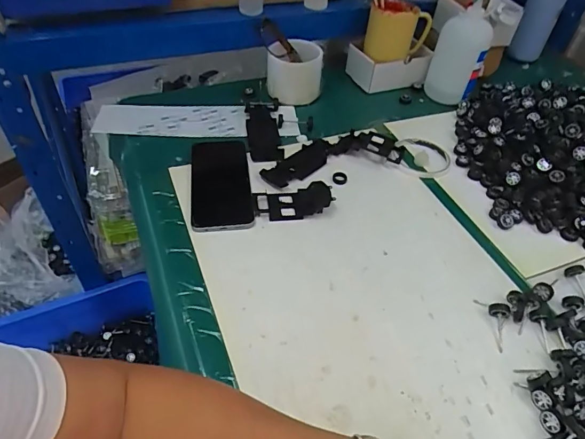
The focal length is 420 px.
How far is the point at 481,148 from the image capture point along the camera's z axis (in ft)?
1.98

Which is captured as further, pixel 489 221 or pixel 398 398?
pixel 489 221

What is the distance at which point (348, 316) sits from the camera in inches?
16.72

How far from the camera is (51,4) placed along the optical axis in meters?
0.53

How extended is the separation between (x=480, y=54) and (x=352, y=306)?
1.536ft

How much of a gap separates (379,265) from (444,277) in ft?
0.24

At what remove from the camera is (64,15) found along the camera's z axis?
0.55m

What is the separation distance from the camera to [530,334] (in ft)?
1.39

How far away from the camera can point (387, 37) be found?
27.63 inches

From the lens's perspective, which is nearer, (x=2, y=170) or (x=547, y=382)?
(x=547, y=382)

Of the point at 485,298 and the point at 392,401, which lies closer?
the point at 392,401

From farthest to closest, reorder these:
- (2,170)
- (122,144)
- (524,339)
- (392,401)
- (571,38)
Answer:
(2,170) → (571,38) → (122,144) → (524,339) → (392,401)

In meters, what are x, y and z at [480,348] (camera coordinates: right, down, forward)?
(0.182, 0.125, 0.409)

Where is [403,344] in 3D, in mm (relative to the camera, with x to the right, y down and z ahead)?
(107, 121, 407)

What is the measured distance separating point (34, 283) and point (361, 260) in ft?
2.99

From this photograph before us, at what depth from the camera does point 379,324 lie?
0.42 metres

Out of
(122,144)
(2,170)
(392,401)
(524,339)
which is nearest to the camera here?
(392,401)

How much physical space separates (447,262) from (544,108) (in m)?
0.30

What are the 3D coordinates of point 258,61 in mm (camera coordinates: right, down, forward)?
(-73, -339, 904)

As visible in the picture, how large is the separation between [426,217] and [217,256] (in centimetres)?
26.3

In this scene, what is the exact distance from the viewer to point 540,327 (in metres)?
0.43

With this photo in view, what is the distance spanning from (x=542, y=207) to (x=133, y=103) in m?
0.61

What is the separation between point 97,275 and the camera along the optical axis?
949mm
